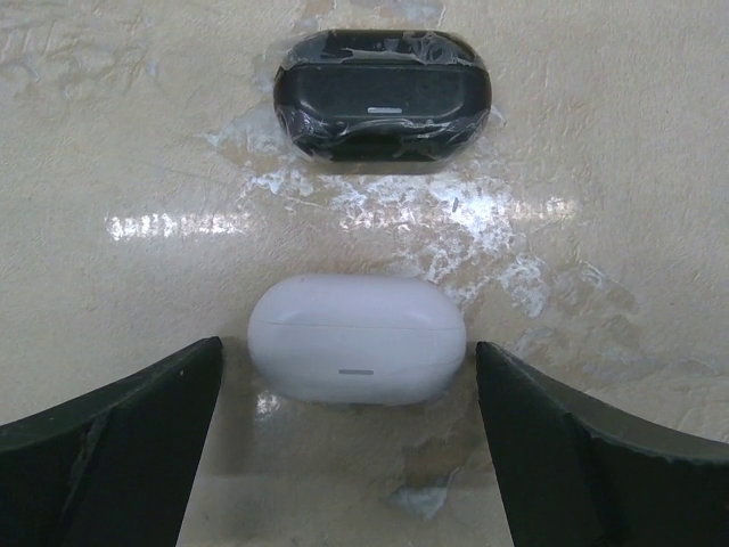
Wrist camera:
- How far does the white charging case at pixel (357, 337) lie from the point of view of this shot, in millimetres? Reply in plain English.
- The depth of the white charging case at pixel (357, 337) is 129 millimetres.
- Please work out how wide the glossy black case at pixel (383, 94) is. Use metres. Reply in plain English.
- Side to side, the width of the glossy black case at pixel (383, 94) is about 0.038 metres.
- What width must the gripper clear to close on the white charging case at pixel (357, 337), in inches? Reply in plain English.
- The white charging case at pixel (357, 337) has a width of 1.5 inches.
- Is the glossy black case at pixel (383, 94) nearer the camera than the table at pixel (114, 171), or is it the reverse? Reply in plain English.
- Of the glossy black case at pixel (383, 94) and the table at pixel (114, 171), the one in front from the camera's view is the glossy black case.
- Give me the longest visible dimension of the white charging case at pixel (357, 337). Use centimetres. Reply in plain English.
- The longest side of the white charging case at pixel (357, 337) is approximately 6.7 centimetres.
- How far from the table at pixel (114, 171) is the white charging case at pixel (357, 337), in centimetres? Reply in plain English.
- Going straight from the white charging case at pixel (357, 337) to the table at pixel (114, 171) covers 10.1 centimetres.
